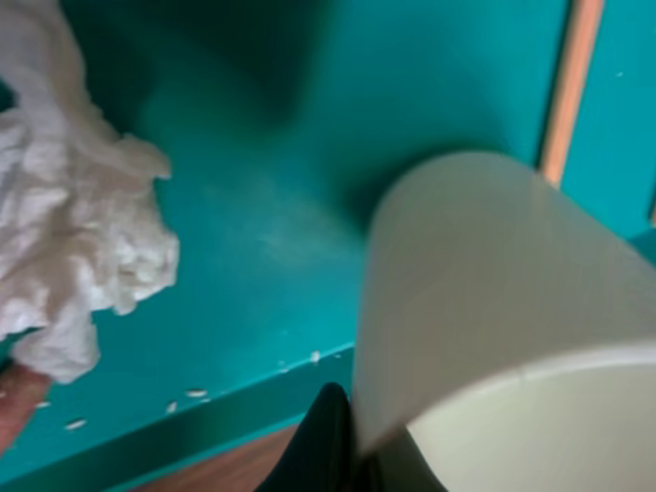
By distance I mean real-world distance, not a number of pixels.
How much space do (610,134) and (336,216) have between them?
9.5 centimetres

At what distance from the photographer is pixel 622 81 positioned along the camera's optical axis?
0.428 ft

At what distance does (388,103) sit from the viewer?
122 millimetres

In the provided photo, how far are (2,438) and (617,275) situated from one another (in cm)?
18.4

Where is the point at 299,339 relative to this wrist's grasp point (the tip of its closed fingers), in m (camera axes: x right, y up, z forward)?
(-0.015, -0.002, 0.078)

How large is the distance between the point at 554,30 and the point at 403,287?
87mm

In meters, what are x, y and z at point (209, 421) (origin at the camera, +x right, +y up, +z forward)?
(-0.048, -0.072, 0.184)

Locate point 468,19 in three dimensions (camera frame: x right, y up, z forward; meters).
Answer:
(0.036, 0.058, 0.112)

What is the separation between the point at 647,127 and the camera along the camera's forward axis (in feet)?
0.47

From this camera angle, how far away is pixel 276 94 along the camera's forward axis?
0.12 m

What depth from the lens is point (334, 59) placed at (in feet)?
0.37

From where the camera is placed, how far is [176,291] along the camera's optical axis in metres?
0.15

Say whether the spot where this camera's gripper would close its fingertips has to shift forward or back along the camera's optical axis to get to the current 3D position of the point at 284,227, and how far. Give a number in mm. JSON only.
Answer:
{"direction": "forward", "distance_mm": 45}

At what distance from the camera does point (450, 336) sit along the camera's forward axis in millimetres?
70

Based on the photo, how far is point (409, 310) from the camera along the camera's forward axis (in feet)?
0.27

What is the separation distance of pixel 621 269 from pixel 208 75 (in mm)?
100

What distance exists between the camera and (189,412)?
0.18 metres

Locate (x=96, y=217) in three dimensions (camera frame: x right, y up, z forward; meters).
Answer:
(-0.052, 0.006, 0.103)

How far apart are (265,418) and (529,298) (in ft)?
0.46

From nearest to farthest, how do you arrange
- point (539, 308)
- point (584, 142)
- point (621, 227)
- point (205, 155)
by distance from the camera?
point (539, 308)
point (205, 155)
point (584, 142)
point (621, 227)

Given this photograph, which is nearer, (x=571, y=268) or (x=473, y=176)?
(x=571, y=268)

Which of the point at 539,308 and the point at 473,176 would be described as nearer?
the point at 539,308

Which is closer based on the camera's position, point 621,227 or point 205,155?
point 205,155

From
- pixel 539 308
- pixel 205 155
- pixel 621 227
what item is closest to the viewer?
pixel 539 308

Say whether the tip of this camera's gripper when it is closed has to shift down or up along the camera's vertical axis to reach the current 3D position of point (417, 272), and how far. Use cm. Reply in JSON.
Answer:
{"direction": "up", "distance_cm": 2.9}

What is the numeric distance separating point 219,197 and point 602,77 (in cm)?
12.0

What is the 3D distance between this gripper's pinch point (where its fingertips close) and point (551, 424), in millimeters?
58
